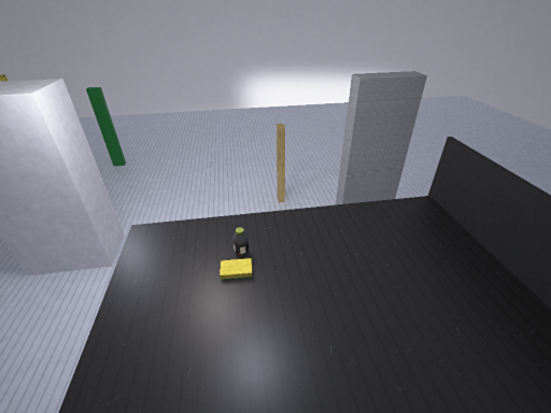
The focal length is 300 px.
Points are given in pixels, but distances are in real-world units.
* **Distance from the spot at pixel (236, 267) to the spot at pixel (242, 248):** 7.9cm
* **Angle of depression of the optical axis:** 35 degrees
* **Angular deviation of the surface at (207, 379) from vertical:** 90 degrees
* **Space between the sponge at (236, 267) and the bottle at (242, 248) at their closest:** 3.2cm
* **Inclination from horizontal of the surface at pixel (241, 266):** 0 degrees
